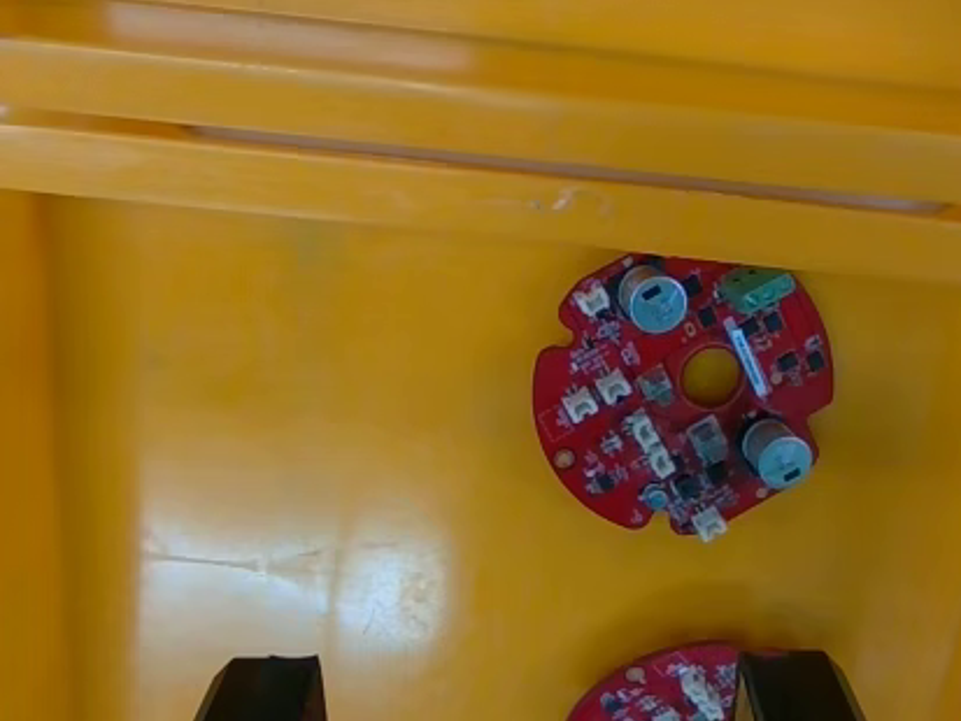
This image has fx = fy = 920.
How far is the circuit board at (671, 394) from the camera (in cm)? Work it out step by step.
Physical span ~ 8.6 cm
Endpoints: (536, 377), (811, 413)
Span in pixels = sqrt((811 - 536)**2 + (413 - 377)**2) = 277 px
Depth = focal length * physical span / span in pixels = 920 * 8.6 / 277 = 28.6 cm
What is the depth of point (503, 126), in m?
0.19
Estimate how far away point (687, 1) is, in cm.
24.7
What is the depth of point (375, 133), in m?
0.19
